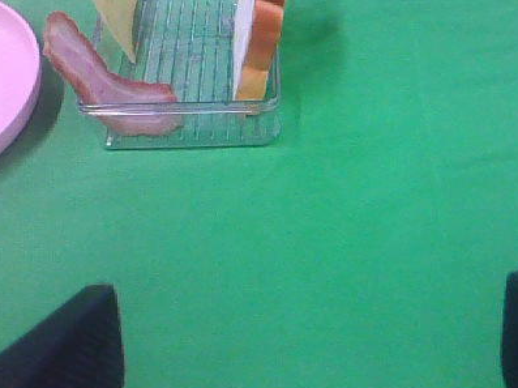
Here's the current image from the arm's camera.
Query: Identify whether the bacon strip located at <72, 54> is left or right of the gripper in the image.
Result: left
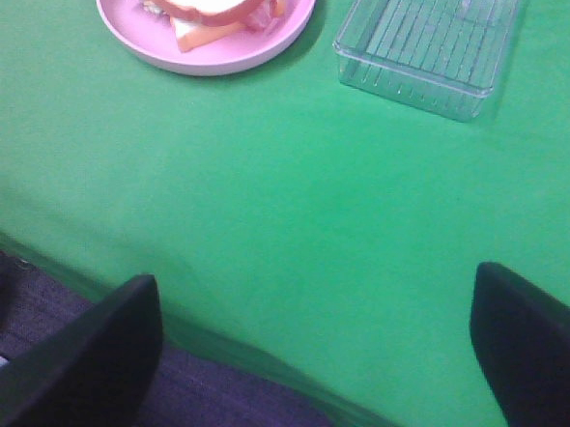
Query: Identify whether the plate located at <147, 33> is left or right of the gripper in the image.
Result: left
